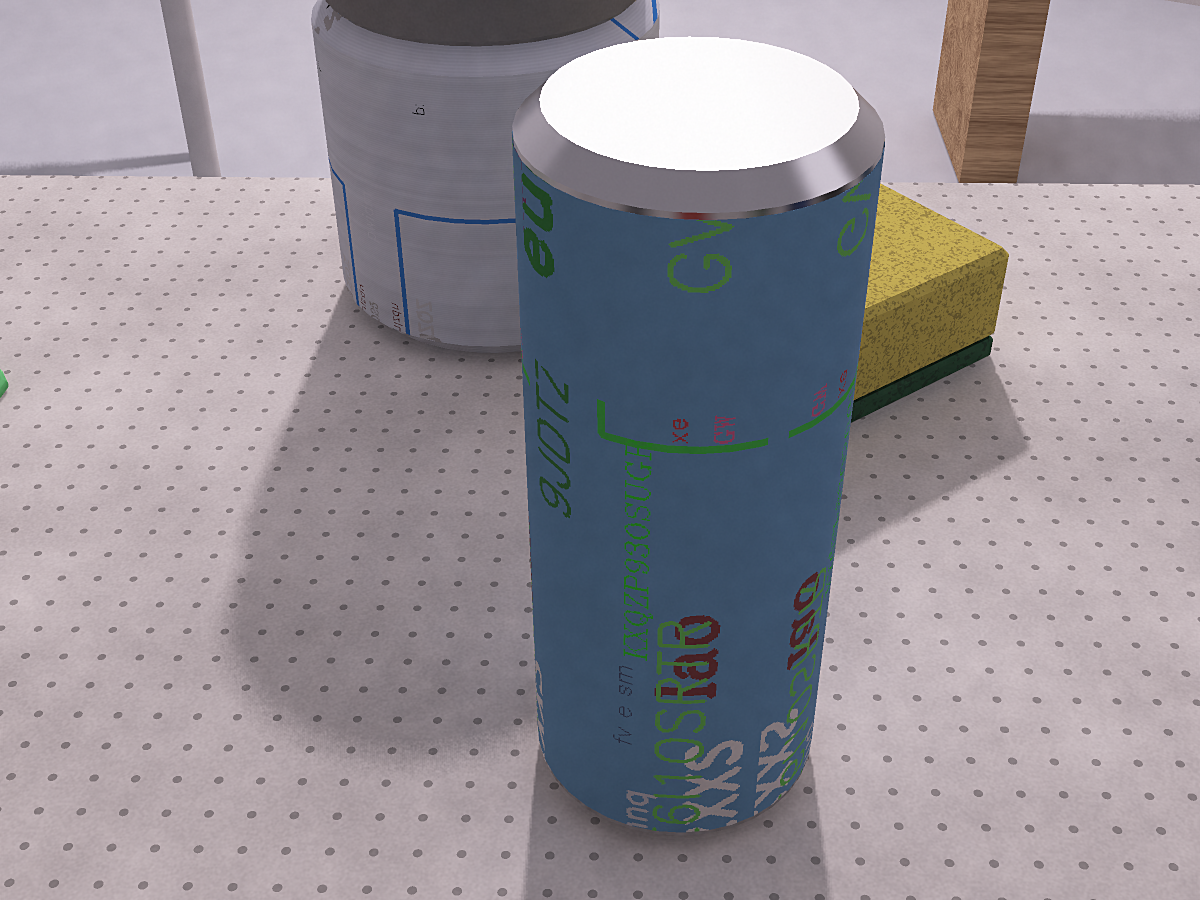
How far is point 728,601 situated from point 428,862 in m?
0.08

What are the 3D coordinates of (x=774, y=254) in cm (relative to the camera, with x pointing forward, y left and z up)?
(19.5, -2.3, 2.6)

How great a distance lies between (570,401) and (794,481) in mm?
36

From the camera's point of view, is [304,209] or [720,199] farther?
[304,209]

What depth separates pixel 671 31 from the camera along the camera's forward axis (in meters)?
2.25

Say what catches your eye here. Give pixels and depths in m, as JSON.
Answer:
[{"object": "can", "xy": [687, 412], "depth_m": 0.209}]

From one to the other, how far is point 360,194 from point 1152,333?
0.22 meters

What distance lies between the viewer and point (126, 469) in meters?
0.36

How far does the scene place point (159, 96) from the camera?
206.7cm

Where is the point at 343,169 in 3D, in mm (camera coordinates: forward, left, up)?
(381, 66, 72)

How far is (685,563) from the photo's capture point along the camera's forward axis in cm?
22.6

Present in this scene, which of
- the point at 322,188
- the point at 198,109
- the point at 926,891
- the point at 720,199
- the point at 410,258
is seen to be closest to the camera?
the point at 720,199

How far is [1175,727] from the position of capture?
29.1 cm

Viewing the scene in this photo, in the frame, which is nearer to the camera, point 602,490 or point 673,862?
point 602,490

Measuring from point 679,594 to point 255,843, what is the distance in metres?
0.10

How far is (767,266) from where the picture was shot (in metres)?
0.20

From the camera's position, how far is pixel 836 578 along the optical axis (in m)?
0.33

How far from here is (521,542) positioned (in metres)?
0.34
